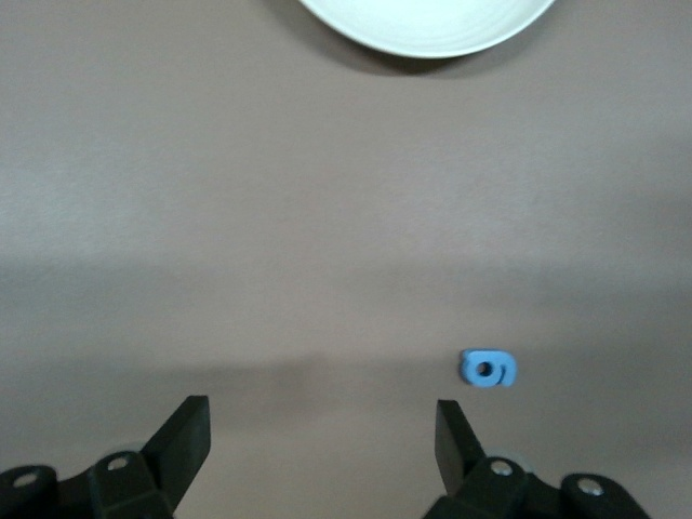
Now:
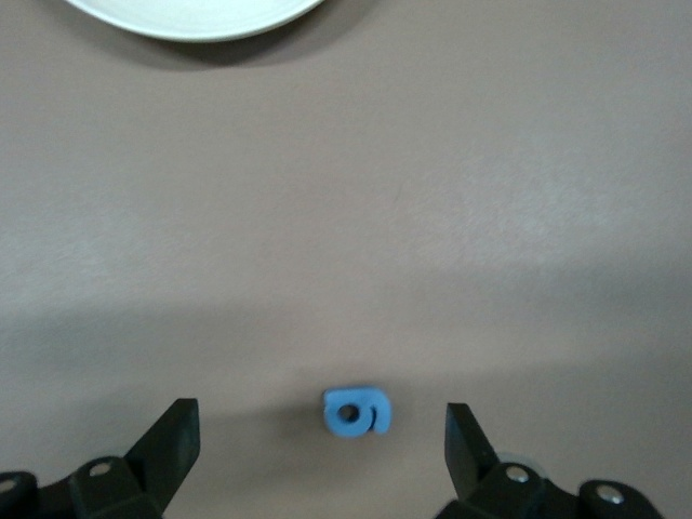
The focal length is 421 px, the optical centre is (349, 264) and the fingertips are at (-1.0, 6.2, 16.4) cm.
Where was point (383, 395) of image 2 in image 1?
[509, 357]
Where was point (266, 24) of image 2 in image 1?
[464, 51]
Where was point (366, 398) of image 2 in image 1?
[498, 358]
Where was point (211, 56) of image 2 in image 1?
[397, 64]
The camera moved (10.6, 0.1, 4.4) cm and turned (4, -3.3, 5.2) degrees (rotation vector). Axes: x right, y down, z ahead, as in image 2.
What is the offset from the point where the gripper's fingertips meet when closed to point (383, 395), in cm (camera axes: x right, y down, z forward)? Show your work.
Same point in image 1: (509, 357)
Lens distortion: small
With the camera's turn undone = (509, 357) rotated by (-4, 3.3, -5.2) degrees = (550, 374)
Disparity in x = 550 − 383 = 167 px
Pixels from centre = 550 − 349 = 201 px
Depth = (focal length × move right − pixels from centre × move ahead) ÷ disparity = (421 × 10.6 − 201 × 4.4) ÷ 167 = (4462.6 − 884.4) ÷ 167 = 3578.2 ÷ 167 = 21.4 cm
Right of the camera = (x − centre x) × depth ÷ focal length = (383 − 349) × 21.4 ÷ 421 = 1.7 cm
Down from the camera = (y − centre y) × depth ÷ focal length = (395 − 264) × 21.4 ÷ 421 = 6.7 cm
From the fingertips = (right, down, depth) − fingertips = (1.7, 6.7, 21.4) − (-1.0, 6.2, 16.4) = (2.7, 0.5, 5.0) cm
Would closing now pinch that exact spot? no
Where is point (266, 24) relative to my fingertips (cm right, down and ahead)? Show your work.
Same point in image 1: (464, 51)
Lens distortion: small
With the camera's turn undone = (464, 51) rotated by (-4, 3.3, -5.2) degrees = (468, 73)
Disparity in x = 468 − 266 = 202 px
Pixels from centre = 468 − 349 = 119 px
Depth = (focal length × move right − pixels from centre × move ahead) ÷ disparity = (421 × 10.6 − 119 × 4.4) ÷ 202 = (4462.6 − 523.6) ÷ 202 = 3939 ÷ 202 = 19.5 cm
Right of the camera = (x − centre x) × depth ÷ focal length = (266 − 349) × 19.5 ÷ 421 = -3.8 cm
Down from the camera = (y − centre y) × depth ÷ focal length = (24 − 264) × 19.5 ÷ 421 = -11.1 cm
From the fingertips = (right, down, depth) − fingertips = (-3.8, -11.1, 19.5) − (-1.0, 6.2, 16.4) = (-2.8, -17.3, 3.1) cm
Would closing now pinch that exact spot? no
